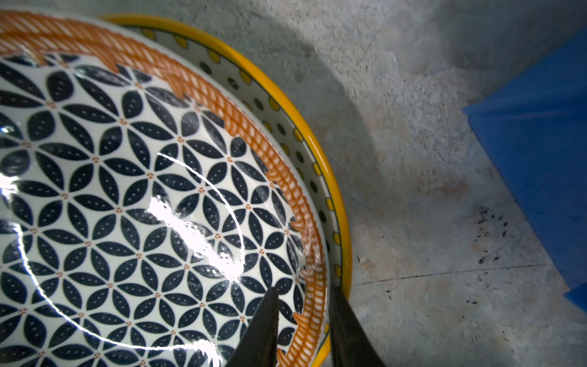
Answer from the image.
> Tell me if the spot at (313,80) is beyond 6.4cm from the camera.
yep
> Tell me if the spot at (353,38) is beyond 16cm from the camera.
nope
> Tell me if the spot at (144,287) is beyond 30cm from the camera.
nope
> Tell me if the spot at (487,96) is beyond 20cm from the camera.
nope
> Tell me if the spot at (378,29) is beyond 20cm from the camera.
nope
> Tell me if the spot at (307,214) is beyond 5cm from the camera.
yep
